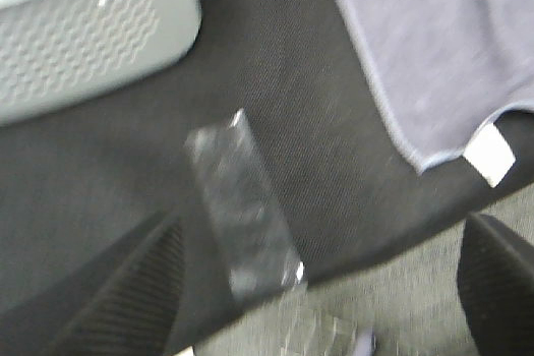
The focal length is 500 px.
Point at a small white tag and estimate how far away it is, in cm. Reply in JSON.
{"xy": [489, 154], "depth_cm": 37.4}
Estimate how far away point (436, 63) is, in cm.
40.8
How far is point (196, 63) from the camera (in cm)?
39.6
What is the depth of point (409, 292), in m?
1.133
